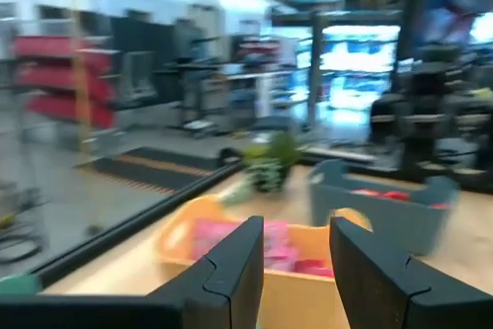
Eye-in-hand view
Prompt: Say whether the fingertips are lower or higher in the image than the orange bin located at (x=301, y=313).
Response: higher

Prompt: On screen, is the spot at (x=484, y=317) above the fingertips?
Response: no

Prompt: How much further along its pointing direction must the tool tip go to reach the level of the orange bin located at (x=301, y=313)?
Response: 0.117 m

